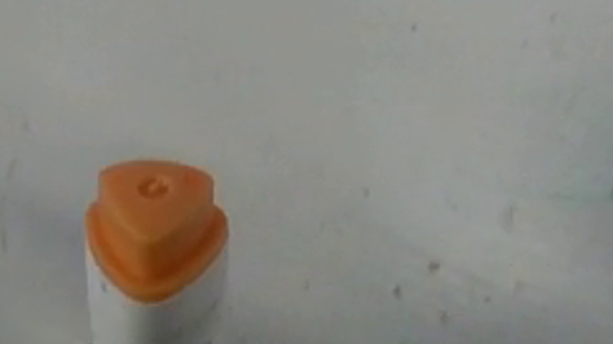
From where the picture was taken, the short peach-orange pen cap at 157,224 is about 9 centimeters away.
